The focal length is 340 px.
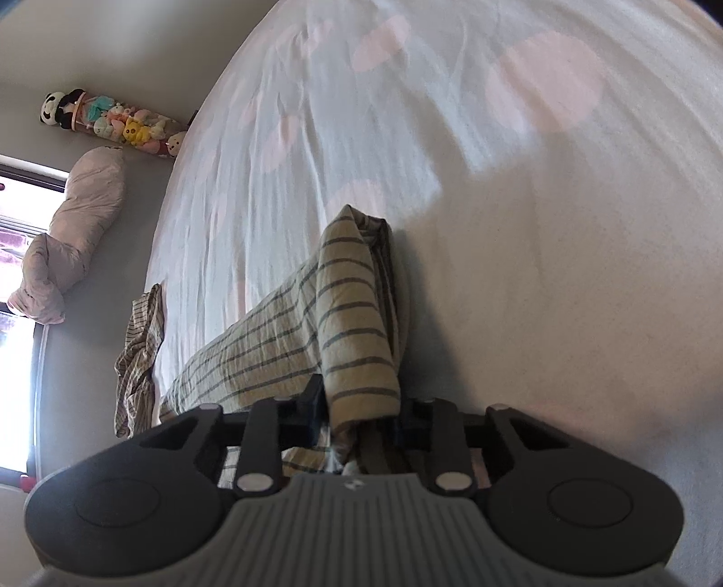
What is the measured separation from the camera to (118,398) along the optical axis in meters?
0.63

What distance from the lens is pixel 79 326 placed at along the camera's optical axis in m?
1.26

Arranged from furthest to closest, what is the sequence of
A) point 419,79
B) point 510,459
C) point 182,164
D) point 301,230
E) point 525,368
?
point 182,164 → point 301,230 → point 419,79 → point 525,368 → point 510,459

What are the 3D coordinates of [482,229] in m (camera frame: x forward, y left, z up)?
(0.140, -0.055, 0.033)

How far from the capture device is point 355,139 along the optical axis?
22.6 centimetres

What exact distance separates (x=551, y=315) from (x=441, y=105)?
0.14m

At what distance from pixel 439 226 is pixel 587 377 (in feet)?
0.32

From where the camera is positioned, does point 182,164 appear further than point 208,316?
Yes

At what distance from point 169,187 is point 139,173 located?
3.651 feet

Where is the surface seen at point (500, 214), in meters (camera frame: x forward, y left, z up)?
(0.134, -0.062, 0.039)

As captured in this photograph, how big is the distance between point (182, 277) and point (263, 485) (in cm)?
53.1

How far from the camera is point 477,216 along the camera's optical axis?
5.62 inches

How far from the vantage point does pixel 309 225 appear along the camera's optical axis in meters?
0.25

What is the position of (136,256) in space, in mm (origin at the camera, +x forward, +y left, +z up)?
(1595, 1233, 271)

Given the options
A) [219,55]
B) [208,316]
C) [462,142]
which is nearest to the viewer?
[462,142]

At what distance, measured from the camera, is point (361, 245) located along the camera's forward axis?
0.13 metres

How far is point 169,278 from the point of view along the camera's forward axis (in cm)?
58.3

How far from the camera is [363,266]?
12.6 cm

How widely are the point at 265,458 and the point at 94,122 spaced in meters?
2.40

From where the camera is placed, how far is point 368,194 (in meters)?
0.20

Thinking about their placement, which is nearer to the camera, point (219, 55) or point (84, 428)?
point (84, 428)

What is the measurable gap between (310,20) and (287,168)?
32.5cm
